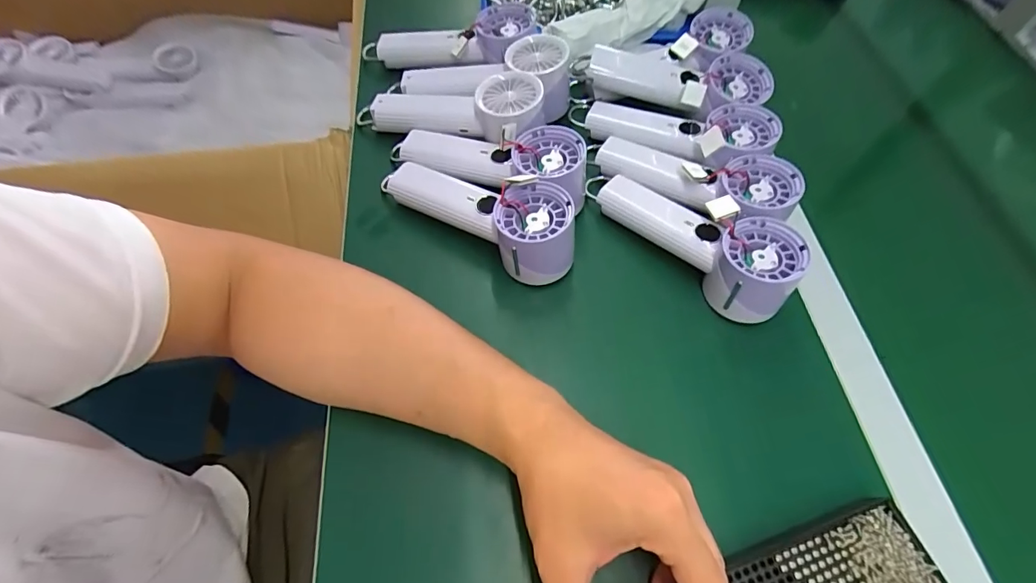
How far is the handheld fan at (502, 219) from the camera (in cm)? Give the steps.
Edge pixels: (402, 163), (568, 272)
True size ≈ 17.3 cm
Apparent size = √((568 − 402)² + (272 − 163)²) = 199 px
Focal length ≈ 450 px
Depth = focal length × true size / apparent size = 450 × 17.3 / 199 = 39.1 cm
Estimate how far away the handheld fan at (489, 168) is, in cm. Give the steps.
Edge pixels: (397, 144), (584, 199)
True size ≈ 17.6 cm
Apparent size = √((584 − 397)² + (199 − 144)²) = 195 px
Depth = focal length × true size / apparent size = 450 × 17.6 / 195 = 40.6 cm
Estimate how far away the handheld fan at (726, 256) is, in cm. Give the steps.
Edge pixels: (612, 177), (772, 317)
True size ≈ 18.2 cm
Apparent size = √((772 − 612)² + (317 − 177)²) = 213 px
Depth = focal length × true size / apparent size = 450 × 18.2 / 213 = 38.5 cm
